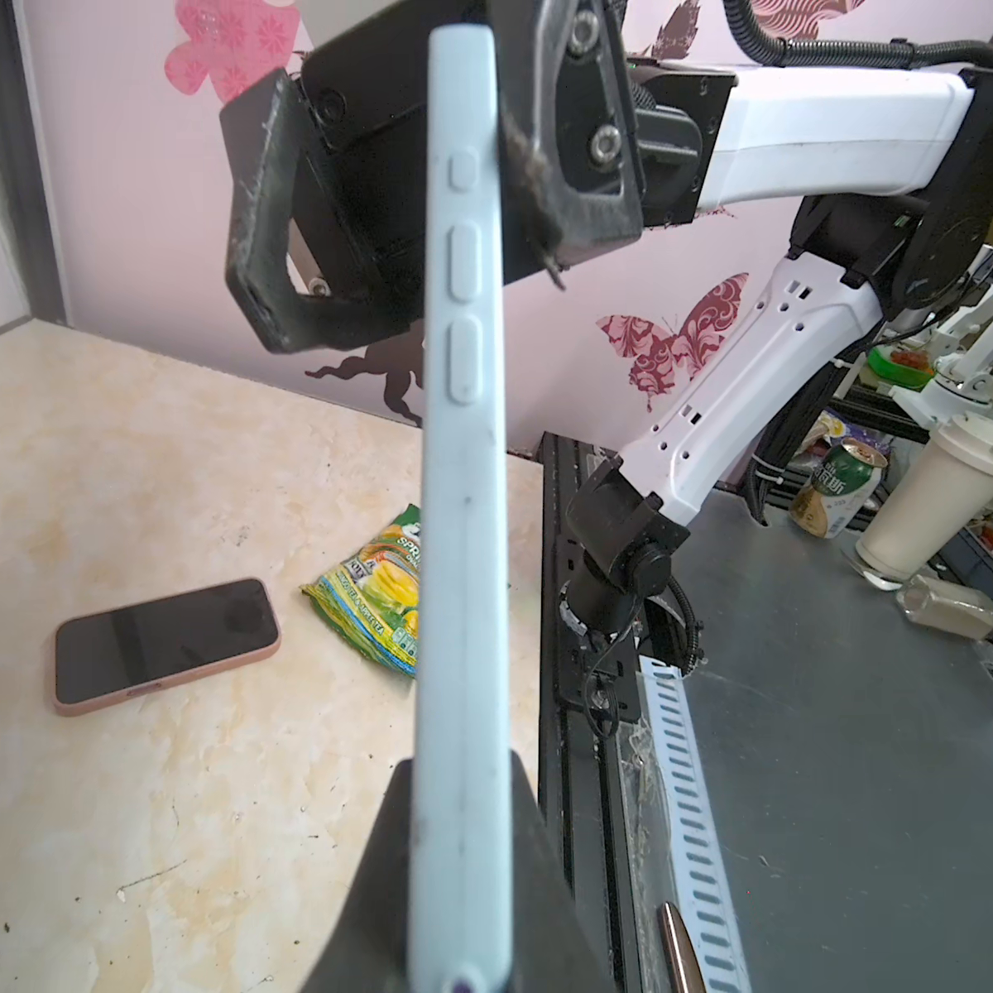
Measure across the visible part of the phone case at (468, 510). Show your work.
Real span ≈ 1.0 cm
Opposite edges: (421, 510), (506, 510)
Apparent span = 506 - 421 = 85 px
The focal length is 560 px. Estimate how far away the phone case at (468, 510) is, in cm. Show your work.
Depth = focal length * real span / apparent span = 560 * 1.0 / 85 = 6.6 cm
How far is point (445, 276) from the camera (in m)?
0.073
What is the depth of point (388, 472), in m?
0.650
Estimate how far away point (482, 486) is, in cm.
6.6
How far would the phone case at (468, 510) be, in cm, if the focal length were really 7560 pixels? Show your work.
Depth = focal length * real span / apparent span = 7560 * 1.0 / 85 = 88.9 cm
